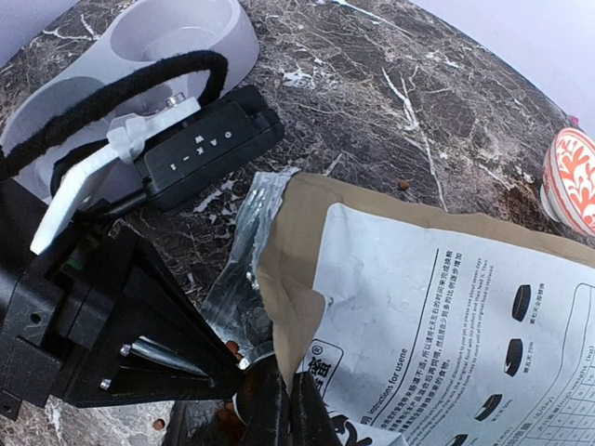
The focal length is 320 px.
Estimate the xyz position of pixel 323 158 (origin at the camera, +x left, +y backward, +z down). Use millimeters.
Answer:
(-29, -260, -54)

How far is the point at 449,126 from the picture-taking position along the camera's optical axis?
0.280 metres

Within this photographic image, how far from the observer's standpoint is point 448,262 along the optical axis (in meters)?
0.133

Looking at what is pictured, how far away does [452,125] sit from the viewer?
281 mm

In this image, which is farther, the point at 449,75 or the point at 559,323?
the point at 449,75

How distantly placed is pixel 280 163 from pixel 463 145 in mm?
181

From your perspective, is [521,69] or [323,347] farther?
[521,69]

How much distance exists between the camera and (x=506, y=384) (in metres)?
0.110

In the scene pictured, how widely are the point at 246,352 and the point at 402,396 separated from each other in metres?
0.107

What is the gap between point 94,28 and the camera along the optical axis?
0.314 meters

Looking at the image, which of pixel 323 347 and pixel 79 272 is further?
pixel 323 347

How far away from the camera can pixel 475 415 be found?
0.112m

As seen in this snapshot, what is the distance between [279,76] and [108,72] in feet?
0.524

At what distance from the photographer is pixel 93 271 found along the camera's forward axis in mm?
85

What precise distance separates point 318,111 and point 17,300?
265mm

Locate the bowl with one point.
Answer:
(139, 46)

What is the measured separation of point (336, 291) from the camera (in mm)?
141

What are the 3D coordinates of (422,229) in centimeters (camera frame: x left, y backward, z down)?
(-6.3, -14.1, 0.2)
